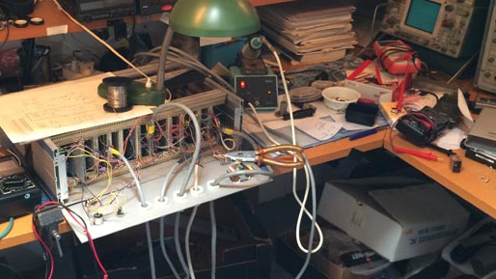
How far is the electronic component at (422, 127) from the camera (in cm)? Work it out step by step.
Edge pixels: (405, 139), (436, 111)
Actual size: about 10.9 cm
Apparent size = sqrt((436 - 405)^2 + (139 - 111)^2) = 42 px
Focal length: about 650 px
Distance = focal length * actual size / apparent size = 650 * 10.9 / 42 = 168.7 cm
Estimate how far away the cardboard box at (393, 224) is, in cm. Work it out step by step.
Edge pixels: (318, 214), (469, 214)
Actual size: about 51.1 cm
Apparent size = 469 - 318 = 151 px
Distance = focal length * actual size / apparent size = 650 * 51.1 / 151 = 220.0 cm
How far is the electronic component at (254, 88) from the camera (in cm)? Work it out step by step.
Edge pixels: (232, 88), (278, 88)
Actual size: about 12.1 cm
Apparent size = 278 - 232 = 46 px
Distance = focal length * actual size / apparent size = 650 * 12.1 / 46 = 171.0 cm
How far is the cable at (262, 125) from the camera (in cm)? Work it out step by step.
Edge pixels: (247, 103), (277, 145)
Actual size: about 13.6 cm
Apparent size = sqrt((277 - 247)^2 + (145 - 103)^2) = 52 px
Distance = focal length * actual size / apparent size = 650 * 13.6 / 52 = 170.0 cm
